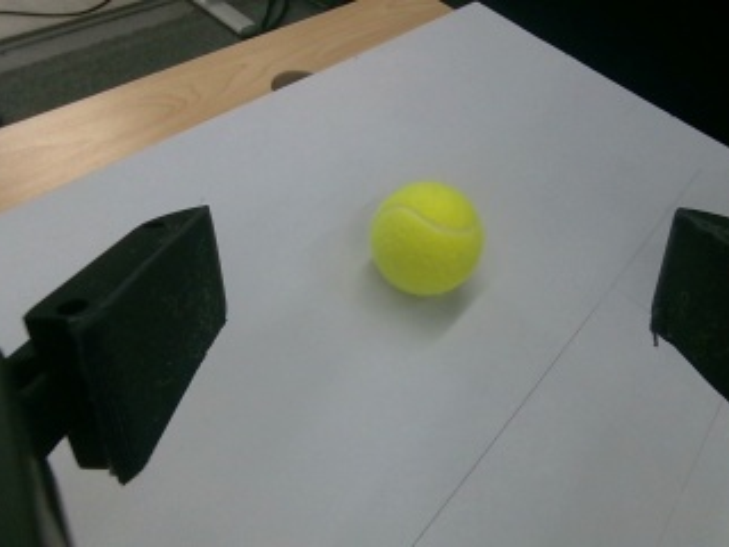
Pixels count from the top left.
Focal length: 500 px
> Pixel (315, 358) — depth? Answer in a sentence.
In this image, the depth of pixel (315, 358) is roughly 27.3 centimeters.
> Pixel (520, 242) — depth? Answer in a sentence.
In this image, the depth of pixel (520, 242) is roughly 34.3 centimeters.
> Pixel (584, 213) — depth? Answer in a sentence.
In this image, the depth of pixel (584, 213) is roughly 37.0 centimeters.
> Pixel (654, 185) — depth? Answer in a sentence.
In this image, the depth of pixel (654, 185) is roughly 40.1 centimeters.
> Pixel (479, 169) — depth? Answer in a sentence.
In this image, the depth of pixel (479, 169) is roughly 38.3 centimeters.
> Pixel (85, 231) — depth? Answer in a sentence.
In this image, the depth of pixel (85, 231) is roughly 30.6 centimeters.
